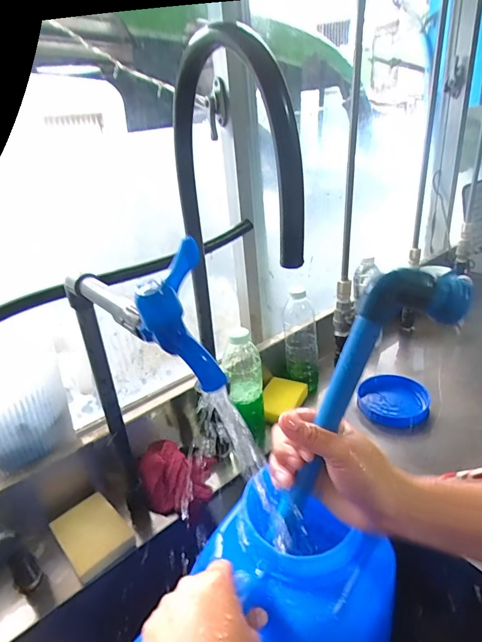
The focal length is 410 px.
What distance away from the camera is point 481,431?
65.6 cm

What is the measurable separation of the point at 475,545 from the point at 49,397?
19.51 inches

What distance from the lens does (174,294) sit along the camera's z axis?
279 mm

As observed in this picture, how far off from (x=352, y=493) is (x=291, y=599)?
11.5cm

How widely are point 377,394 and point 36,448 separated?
568 mm

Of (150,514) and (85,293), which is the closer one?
(85,293)

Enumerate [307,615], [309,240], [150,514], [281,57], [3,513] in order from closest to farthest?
[307,615] → [3,513] → [150,514] → [309,240] → [281,57]

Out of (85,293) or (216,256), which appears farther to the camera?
(216,256)

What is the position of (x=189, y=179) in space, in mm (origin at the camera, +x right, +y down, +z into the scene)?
(-58, -159, 457)

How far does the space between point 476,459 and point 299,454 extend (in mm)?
428

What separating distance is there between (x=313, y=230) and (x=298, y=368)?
1.117ft

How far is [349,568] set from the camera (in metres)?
0.36

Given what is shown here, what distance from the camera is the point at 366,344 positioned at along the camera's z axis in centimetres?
30.3

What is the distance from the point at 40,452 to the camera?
1.806ft

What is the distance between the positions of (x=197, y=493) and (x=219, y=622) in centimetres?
32.7

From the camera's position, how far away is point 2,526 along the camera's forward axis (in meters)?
0.53

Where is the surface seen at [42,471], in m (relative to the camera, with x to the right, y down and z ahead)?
(-0.265, 0.201, 0.544)

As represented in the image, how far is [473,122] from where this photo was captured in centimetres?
103.1

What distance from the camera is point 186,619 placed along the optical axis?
283mm

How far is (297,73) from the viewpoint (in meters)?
1.78

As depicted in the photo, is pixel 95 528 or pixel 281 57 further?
pixel 281 57

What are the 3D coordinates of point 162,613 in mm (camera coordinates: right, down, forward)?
(-57, 212, 294)

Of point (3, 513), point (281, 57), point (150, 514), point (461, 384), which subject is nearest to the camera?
point (3, 513)
